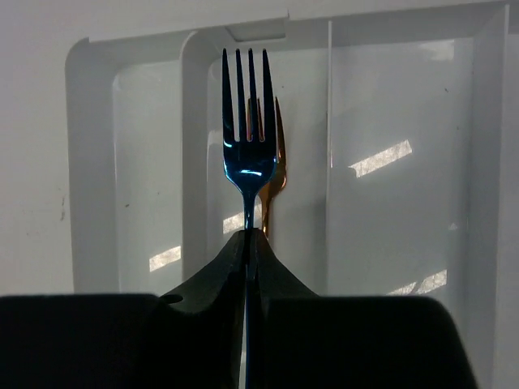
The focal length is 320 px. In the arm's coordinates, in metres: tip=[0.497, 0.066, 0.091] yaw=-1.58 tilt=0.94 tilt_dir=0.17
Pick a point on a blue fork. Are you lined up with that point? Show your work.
Blue fork: pixel (249, 158)
Going straight down, the gripper lands at: (274, 230)
Error right in the image ≈ 0.003 m
Error up in the image ≈ 0.036 m
Image right, in the arm's axes = (cos(yaw), sin(yaw)) = (cos(-1.58), sin(-1.58)) = (-0.009, -1.000)
Image up, in the arm's axes = (-sin(yaw), cos(yaw)) = (1.000, -0.009)
Move = error right × image right + error up × image up = 0.003 × (-0.009, -1.000) + 0.036 × (1.000, -0.009) = (0.036, -0.003) m
Target = tip + move = (0.497, 0.066) + (0.036, -0.003) = (0.533, 0.063) m
Distance to move = √(0.036² + (-0.003)²) = 0.036 m
Lined up (within 0.02 m)? 0.036 ≥ 0.02, so no
